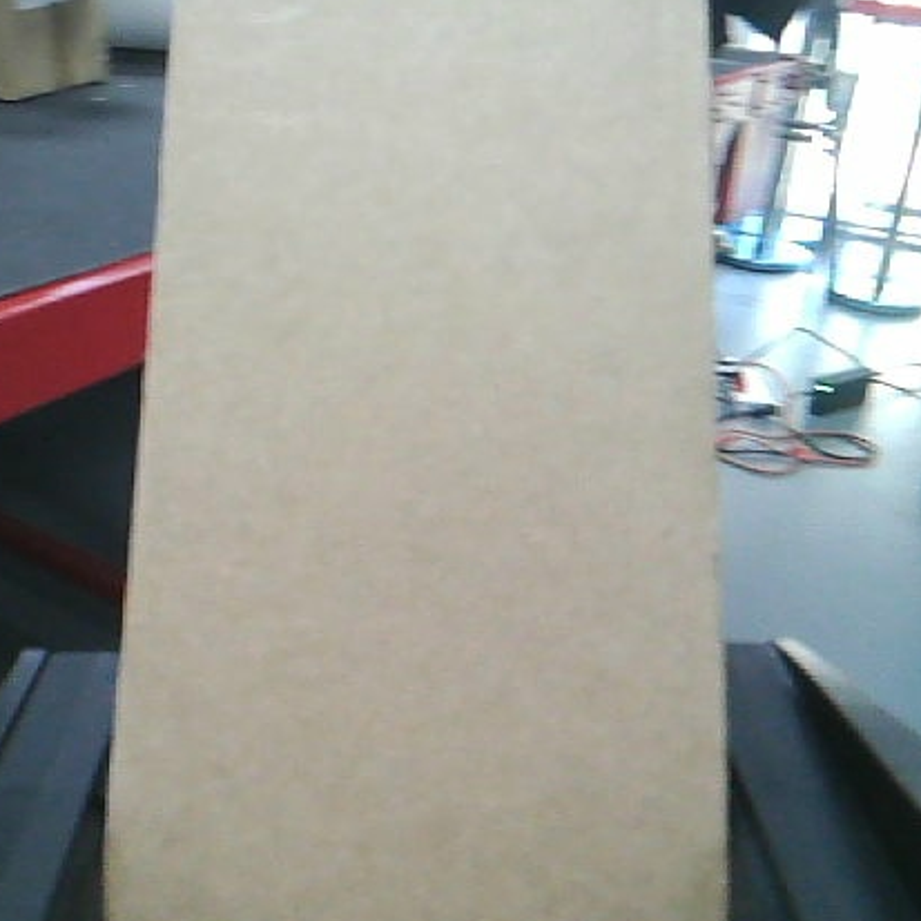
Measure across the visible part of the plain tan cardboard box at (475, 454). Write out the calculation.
Actual size ≈ 4.5 cm
Opposite edges: (139, 454), (714, 454)
Size in the image = 714 - 139 = 575 px
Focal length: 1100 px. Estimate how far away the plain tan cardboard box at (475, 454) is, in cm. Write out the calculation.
Distance from the camera = focal length * actual size / size in the image = 1100 * 4.5 / 575 = 8.6 cm
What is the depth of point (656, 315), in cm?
8.7
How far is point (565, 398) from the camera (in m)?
0.086
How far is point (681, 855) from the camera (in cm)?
8.1
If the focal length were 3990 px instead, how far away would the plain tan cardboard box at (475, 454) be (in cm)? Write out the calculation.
Distance from the camera = focal length * actual size / size in the image = 3990 * 4.5 / 575 = 31.2 cm
